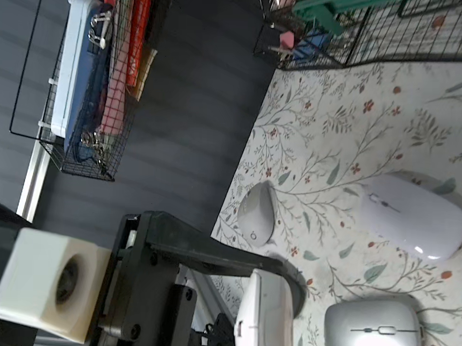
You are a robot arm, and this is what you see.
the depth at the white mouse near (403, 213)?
Approximately 31.3 cm.
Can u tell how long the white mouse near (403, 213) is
Approximately 10.2 cm.
